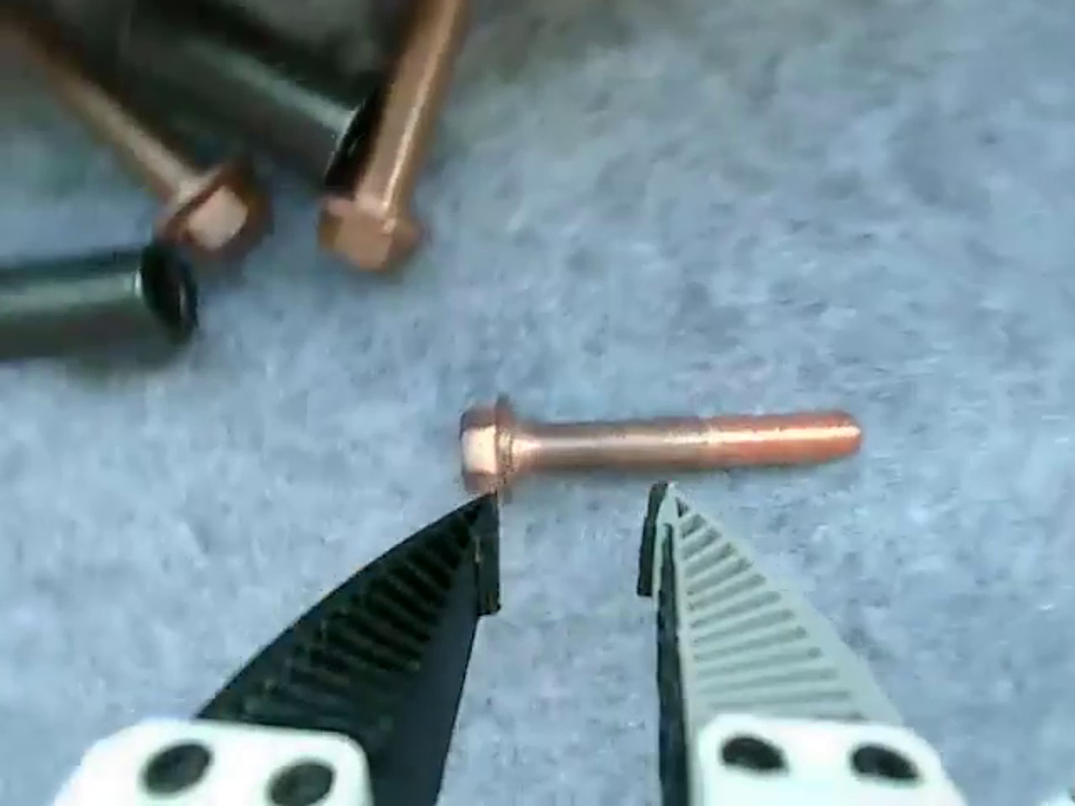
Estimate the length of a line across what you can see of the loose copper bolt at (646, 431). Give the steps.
Real size ≈ 7.2 cm
Edge pixels: (460, 448), (847, 413)
Size in the image = √((847 − 460)² + (448 − 413)²) = 389 px
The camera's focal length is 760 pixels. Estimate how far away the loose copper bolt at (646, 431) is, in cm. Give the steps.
Depth = focal length × real size / size in the image = 760 × 7.2 / 389 = 14.1 cm
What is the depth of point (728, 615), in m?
0.095
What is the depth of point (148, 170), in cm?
11.3
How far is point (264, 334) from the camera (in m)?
0.134
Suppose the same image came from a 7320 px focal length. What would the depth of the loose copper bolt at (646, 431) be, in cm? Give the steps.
Depth = focal length × real size / size in the image = 7320 × 7.2 / 389 = 135.5 cm
